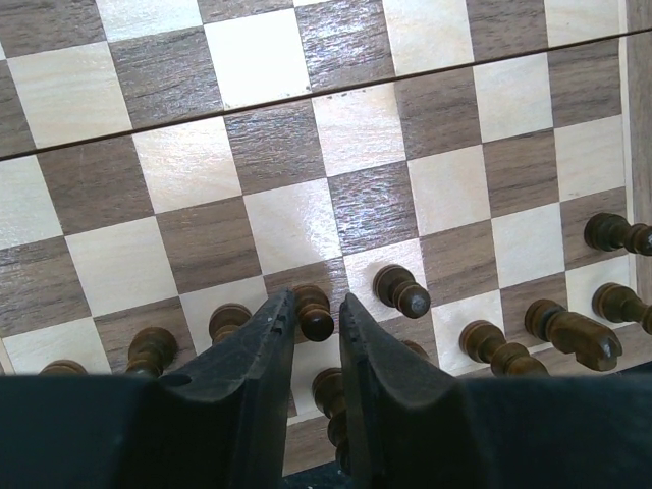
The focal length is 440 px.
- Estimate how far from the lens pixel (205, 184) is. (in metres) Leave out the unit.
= 0.151
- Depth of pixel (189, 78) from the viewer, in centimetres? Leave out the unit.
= 14.5
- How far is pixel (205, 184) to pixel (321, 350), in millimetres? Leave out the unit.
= 76
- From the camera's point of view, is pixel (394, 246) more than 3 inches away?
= Yes.
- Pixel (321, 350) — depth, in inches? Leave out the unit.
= 6.7
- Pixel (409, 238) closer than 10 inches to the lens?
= Yes.
